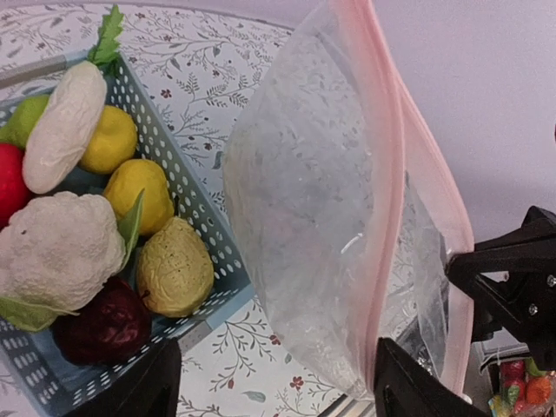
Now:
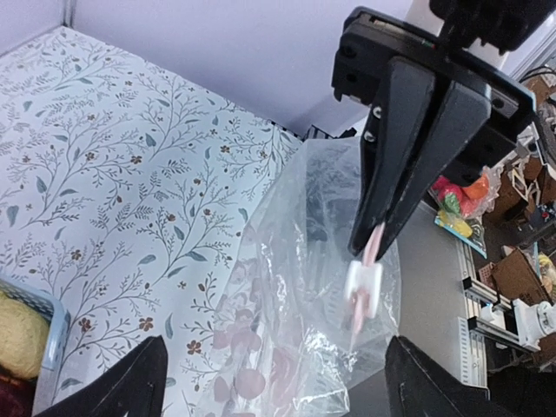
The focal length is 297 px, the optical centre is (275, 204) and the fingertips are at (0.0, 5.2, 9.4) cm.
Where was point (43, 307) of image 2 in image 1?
[220, 266]
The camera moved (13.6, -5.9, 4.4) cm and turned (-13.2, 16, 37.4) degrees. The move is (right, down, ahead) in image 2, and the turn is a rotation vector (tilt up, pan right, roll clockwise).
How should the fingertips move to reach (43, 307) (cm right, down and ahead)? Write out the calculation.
In image 1: (220, 266)
Lens distortion: too large to triangulate
Estimated depth ≈ 21.6 cm
Right of the camera ≈ -22.6 cm
Down from the camera ≈ 10.0 cm
From the fingertips = (right, down, depth) - fingertips = (-22.6, 10.0, 21.6) - (0.0, 5.2, 9.4) = (-22.6, 4.8, 12.2) cm
If I closed now, would that point be between the fingertips? no
